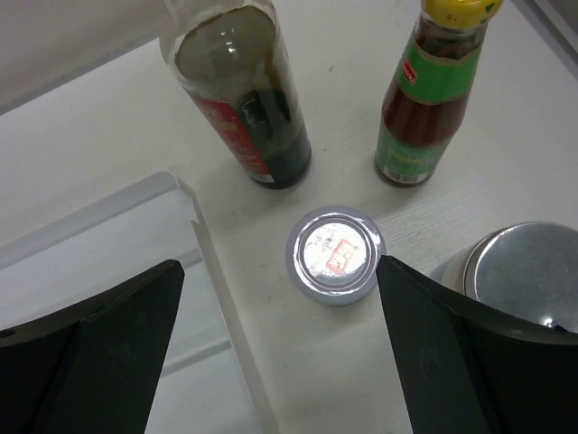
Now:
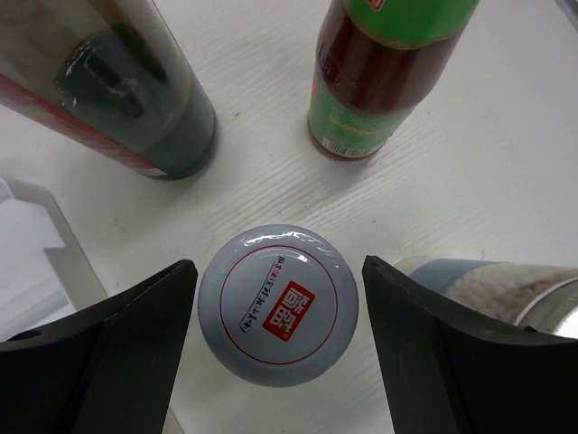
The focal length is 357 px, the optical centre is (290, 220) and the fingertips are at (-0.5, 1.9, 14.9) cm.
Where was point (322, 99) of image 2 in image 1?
[384, 139]
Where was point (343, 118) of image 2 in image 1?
[396, 149]
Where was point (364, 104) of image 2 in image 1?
[410, 139]
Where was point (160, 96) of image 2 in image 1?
[284, 130]
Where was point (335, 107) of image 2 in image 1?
[391, 141]
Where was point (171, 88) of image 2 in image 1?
[291, 126]
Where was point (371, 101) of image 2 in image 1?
[414, 137]
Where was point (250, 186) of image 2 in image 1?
[328, 199]
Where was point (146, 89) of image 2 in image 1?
[278, 124]
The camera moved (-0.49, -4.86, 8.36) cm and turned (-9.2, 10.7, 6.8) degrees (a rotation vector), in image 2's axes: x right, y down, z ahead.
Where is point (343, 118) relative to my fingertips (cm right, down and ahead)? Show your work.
In image 1: (396, 149)
Lens distortion: small
Without the rotation = (396, 149) rotated by (9.2, -10.7, -6.8) degrees = (317, 82)
Shift in y = 82 - 118 = -36 px
Pixels from centre = 82 - 220 = -138 px
Depth = (focal length × move down - pixels from centre × move ahead) / shift = (357 × (-4.86) - (-138) × 8.36) / (-36) = (-1735.02 - (-1153.68)) / (-36) = -581.34 / (-36) = 16.1 cm
Right of the camera = (x - centre x) × depth / focal length = (343 - 290) × 16.1 / 357 = 2.4 cm
Down from the camera = (y - centre y) × depth / focal length = (118 - 220) × 16.1 / 357 = -4.6 cm
Offset = (right, down, depth) - fingertips = (2.4, -4.6, 16.1) - (-0.5, 1.9, 14.9) = (2.9, -6.5, 1.2) cm
Between the fingers? no
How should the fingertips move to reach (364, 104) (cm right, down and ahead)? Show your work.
In image 1: (410, 139)
Lens distortion: small
Without the rotation = (410, 139) rotated by (9.2, -10.7, -6.8) degrees = (330, 71)
Shift in x = 330 - 364 = -34 px
Pixels from centre = 330 - 290 = 40 px
Depth = (focal length × move right - pixels from centre × move ahead) / shift = (357 × (-0.49) - 40 × 8.36) / (-34) = (-174.93 - 334.4) / (-34) = -509.33 / (-34) = 15.0 cm
Right of the camera = (x - centre x) × depth / focal length = (364 - 290) × 15.0 / 357 = 3.1 cm
Down from the camera = (y - centre y) × depth / focal length = (104 - 220) × 15.0 / 357 = -4.9 cm
Offset = (right, down, depth) - fingertips = (3.1, -4.9, 15.0) - (-0.5, 1.9, 14.9) = (3.6, -6.8, 0.1) cm
Between the fingers? no
